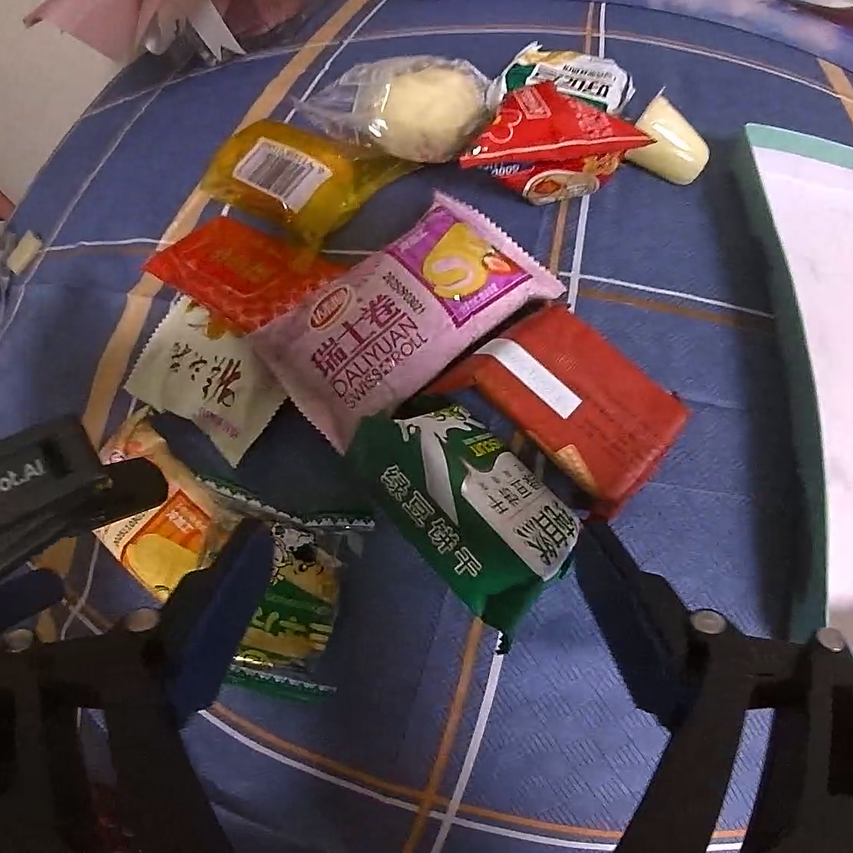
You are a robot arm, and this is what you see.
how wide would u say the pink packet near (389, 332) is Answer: About 4.8 centimetres across.
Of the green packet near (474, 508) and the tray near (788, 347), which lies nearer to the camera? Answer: The green packet is the nearer one.
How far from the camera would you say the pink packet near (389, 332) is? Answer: I'd estimate 15.3 centimetres.
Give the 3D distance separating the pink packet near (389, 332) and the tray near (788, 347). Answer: Around 15.1 centimetres, point to point.
